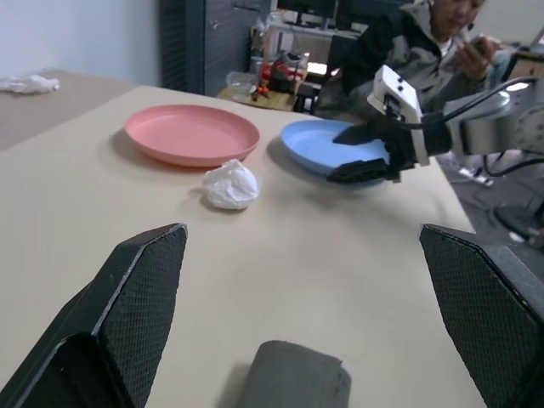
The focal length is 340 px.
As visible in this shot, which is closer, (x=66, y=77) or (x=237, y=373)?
(x=237, y=373)

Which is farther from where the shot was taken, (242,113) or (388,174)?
(242,113)

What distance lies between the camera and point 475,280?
0.244ft

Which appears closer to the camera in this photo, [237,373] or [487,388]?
[487,388]

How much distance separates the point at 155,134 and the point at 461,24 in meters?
1.117

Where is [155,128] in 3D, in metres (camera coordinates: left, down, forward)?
(0.175, -0.117, 0.501)

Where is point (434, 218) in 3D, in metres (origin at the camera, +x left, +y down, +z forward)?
(-0.203, 0.015, 0.414)

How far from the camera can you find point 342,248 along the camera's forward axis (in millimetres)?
340

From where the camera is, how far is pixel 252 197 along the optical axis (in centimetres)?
36.4

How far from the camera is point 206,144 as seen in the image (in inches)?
19.14

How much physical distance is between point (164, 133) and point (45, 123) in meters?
0.177

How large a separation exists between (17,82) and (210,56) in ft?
2.178

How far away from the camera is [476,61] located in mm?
804

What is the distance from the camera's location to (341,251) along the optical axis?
33.6 cm

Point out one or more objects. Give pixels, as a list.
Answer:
- seated person (417,42)

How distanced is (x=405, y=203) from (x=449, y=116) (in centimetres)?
12.4

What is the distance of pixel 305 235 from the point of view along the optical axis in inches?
13.80

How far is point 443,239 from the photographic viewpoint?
0.292 ft
